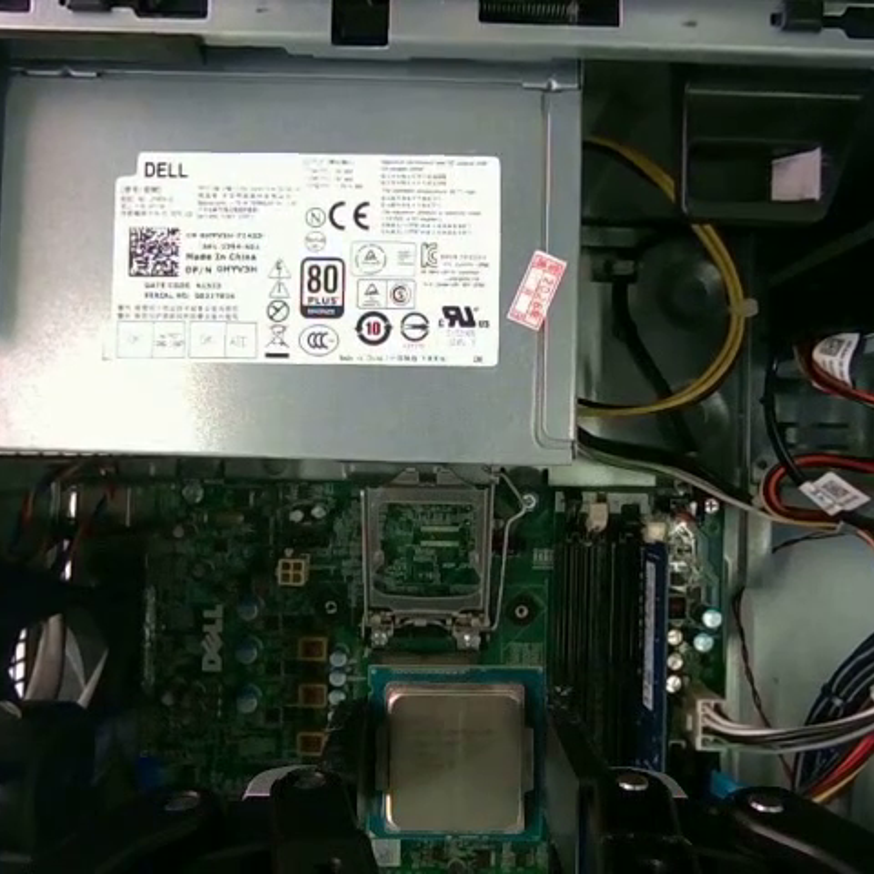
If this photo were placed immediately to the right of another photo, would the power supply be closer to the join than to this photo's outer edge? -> Yes
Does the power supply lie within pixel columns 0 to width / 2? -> Yes
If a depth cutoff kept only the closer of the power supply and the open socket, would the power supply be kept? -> Yes
